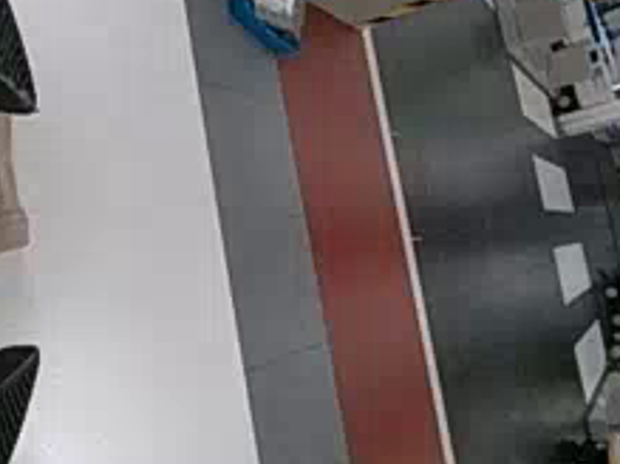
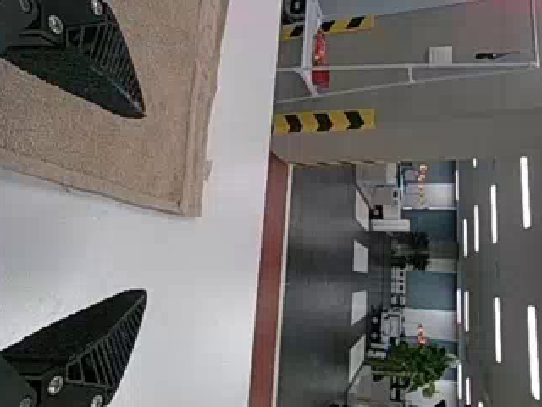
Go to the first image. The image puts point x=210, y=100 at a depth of 1.78 m.
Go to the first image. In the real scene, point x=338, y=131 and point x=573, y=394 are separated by 4.13 m, point to point.
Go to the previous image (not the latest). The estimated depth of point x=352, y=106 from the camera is 2.69 m.
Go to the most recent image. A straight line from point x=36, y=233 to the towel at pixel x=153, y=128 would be 0.13 m long.
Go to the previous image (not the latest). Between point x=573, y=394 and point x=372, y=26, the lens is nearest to point x=372, y=26.
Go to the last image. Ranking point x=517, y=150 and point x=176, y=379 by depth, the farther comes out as point x=517, y=150.
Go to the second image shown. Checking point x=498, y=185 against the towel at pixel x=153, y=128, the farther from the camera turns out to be point x=498, y=185.
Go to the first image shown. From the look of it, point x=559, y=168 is 7.41 m from the camera.
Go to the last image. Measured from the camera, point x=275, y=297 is 2.93 m away.
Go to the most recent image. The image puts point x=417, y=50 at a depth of 2.07 m.
